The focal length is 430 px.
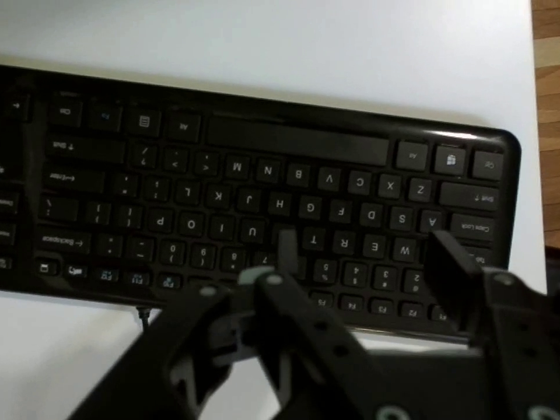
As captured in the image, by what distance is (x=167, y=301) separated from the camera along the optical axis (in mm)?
262

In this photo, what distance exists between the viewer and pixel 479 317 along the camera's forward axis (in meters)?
0.111

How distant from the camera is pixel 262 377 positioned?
282mm

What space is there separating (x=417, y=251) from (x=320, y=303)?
0.068 metres

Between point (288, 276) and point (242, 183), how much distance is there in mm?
143

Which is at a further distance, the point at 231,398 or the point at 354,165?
the point at 231,398

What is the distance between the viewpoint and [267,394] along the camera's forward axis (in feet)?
0.928

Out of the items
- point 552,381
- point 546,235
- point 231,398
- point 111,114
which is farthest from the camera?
point 546,235

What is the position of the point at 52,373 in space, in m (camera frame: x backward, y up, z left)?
(-0.281, -0.107, 0.149)

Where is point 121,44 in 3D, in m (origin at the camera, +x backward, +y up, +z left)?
(-0.273, 0.105, 0.101)

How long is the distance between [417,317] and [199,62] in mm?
210

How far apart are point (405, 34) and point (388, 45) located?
1.3 cm

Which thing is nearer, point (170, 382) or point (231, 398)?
point (170, 382)

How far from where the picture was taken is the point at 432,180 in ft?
0.862

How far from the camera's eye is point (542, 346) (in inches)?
3.52

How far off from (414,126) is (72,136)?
0.680ft

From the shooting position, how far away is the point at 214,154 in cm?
25.9

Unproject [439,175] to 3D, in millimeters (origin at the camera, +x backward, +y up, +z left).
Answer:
(-263, 21, -98)

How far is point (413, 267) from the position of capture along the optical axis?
264mm

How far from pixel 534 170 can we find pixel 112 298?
28.1 centimetres

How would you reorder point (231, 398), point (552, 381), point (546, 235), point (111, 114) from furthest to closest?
1. point (546, 235)
2. point (231, 398)
3. point (111, 114)
4. point (552, 381)

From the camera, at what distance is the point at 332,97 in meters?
0.275
